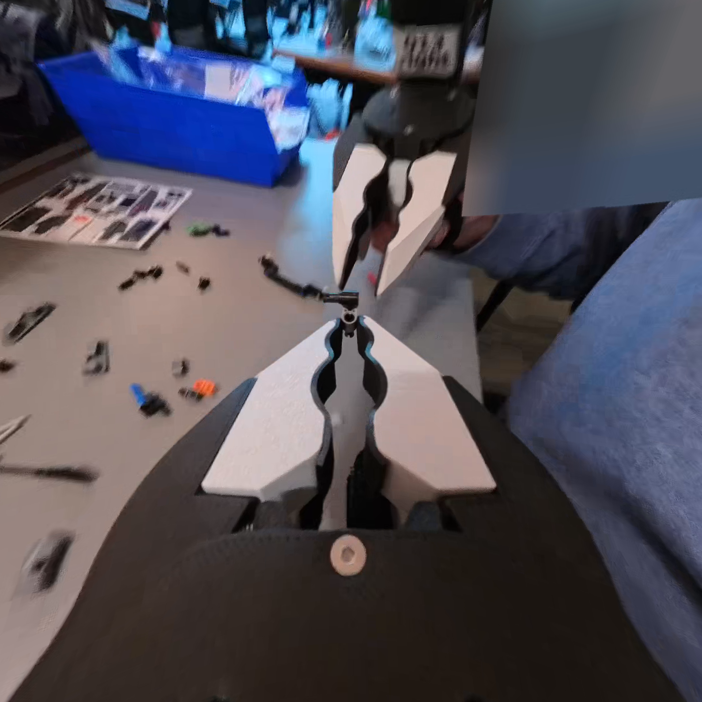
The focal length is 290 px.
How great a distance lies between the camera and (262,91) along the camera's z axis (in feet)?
1.517

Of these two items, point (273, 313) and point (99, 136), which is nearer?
point (273, 313)

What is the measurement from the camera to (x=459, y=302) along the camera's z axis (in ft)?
1.096

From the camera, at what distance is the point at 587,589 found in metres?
0.049

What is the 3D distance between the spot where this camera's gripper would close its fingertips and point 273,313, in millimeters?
161

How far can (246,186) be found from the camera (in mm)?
442

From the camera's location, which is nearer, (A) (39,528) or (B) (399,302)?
(A) (39,528)

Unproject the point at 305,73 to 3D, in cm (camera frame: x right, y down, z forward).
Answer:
(-21.3, -130.0, 137.9)

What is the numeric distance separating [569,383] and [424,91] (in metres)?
0.228

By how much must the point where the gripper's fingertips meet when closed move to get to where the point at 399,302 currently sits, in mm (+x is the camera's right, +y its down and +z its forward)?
(53, -37, 171)

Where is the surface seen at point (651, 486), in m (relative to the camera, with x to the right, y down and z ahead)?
(0.155, 0.069, 0.152)

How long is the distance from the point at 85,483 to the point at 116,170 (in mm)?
454

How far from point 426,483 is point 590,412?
0.188m

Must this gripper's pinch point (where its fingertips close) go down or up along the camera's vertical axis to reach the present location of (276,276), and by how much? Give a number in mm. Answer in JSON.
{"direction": "up", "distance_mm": 64}

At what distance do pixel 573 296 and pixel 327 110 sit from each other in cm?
327.9

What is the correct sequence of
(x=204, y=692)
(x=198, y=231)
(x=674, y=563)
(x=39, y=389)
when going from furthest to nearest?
(x=198, y=231) > (x=39, y=389) > (x=674, y=563) > (x=204, y=692)

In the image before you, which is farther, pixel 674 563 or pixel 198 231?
pixel 198 231

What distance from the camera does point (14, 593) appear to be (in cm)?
14.8

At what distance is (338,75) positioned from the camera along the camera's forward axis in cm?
132.6

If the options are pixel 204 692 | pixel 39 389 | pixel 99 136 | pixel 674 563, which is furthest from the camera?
pixel 99 136

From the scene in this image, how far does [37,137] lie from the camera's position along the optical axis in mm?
419

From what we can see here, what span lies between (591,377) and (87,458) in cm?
34.2

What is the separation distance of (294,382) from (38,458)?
0.219m

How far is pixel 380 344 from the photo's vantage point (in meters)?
0.111

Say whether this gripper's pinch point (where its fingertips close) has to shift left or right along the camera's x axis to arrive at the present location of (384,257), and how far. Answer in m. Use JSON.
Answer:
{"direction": "right", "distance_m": 0.019}

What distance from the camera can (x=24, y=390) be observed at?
0.712 ft

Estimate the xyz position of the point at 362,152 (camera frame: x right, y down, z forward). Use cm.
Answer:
(0.8, -13.1, 19.4)
